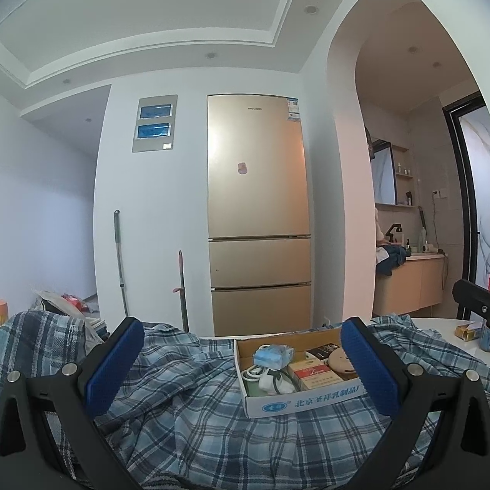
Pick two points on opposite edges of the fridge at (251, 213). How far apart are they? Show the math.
True size ≈ 51.9 cm
Edges: (208, 215), (308, 212)
Size in the image = √((308 - 208)² + (215 - 212)²) = 100 px
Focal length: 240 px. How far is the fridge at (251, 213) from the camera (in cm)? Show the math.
Distance from the camera = focal length × true size / size in the image = 240 × 51.9 / 100 = 124.6 cm
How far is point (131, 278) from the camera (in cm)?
161.5
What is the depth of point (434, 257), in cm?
137.4
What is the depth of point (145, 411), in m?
0.230
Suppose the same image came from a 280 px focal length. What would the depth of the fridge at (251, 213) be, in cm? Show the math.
Distance from the camera = focal length × true size / size in the image = 280 × 51.9 / 100 = 145.3 cm
